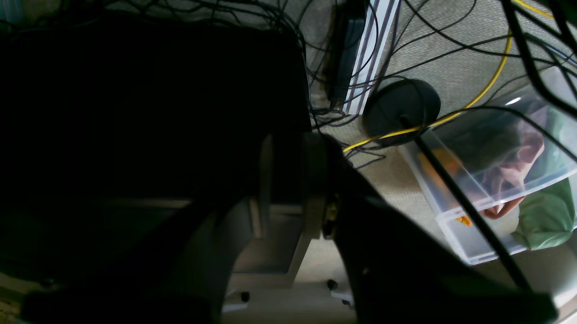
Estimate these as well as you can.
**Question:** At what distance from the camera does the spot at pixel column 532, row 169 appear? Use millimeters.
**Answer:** 636

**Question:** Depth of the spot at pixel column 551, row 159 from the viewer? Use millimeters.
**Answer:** 624

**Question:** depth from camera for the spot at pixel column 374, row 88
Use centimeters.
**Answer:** 65.4

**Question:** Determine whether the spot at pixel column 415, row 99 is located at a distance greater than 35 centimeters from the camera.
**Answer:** yes

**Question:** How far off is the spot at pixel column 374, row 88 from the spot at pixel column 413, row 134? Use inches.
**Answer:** 6.7

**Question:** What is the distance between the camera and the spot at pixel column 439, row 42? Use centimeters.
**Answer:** 58.7

